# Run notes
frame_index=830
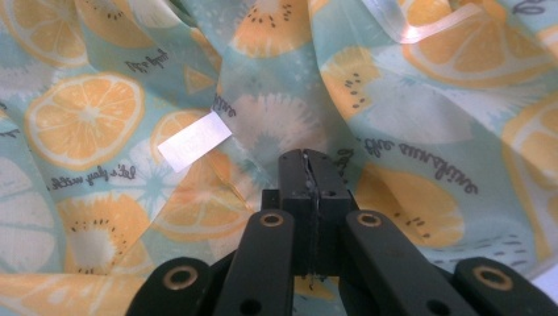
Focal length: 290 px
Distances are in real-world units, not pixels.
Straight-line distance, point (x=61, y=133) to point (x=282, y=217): 117 millimetres.
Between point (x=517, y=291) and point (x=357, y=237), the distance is 29 millimetres.
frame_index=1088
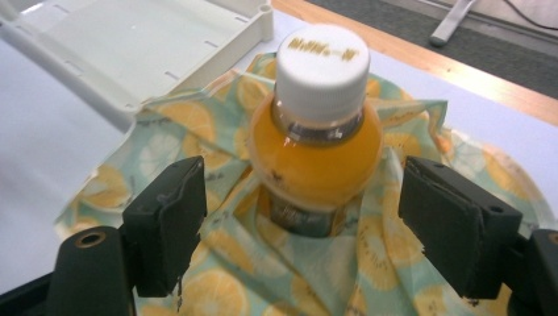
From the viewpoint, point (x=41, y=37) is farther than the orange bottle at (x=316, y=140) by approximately 255 millimetres.
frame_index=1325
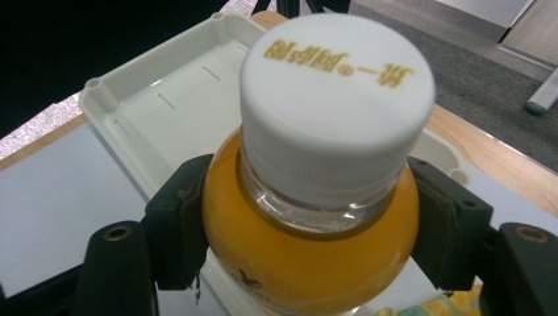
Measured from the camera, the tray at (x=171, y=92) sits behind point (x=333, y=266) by 265 millimetres.
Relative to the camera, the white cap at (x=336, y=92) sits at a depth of 49 millimetres.
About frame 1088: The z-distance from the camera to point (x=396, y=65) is 319 millimetres.
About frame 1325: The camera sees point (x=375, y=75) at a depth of 51 millimetres.
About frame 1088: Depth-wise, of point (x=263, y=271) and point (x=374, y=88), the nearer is point (x=263, y=271).
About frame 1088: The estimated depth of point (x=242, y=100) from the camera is 210 millimetres.
